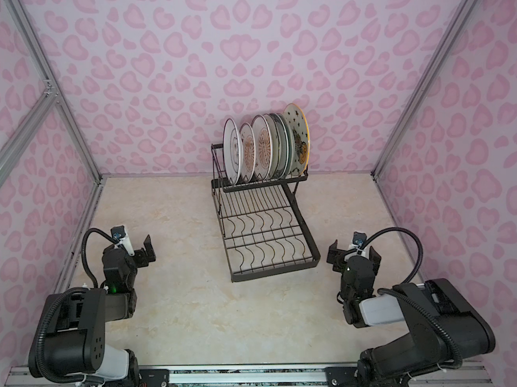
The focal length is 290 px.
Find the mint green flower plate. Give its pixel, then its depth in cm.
(284, 167), 84.1 cm
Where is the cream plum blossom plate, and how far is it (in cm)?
(274, 169), 83.7 cm
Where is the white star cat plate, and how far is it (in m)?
(302, 149), 0.868 m
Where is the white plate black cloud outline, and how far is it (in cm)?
(230, 155), 94.7 cm
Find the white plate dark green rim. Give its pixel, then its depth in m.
(283, 166), 0.840 m
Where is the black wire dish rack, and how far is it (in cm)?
(266, 231), 103.0 cm
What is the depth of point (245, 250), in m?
0.987
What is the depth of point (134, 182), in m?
1.217
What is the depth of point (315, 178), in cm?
122.2
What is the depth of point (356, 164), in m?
1.246
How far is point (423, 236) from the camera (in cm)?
101.1
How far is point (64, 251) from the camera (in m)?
1.042
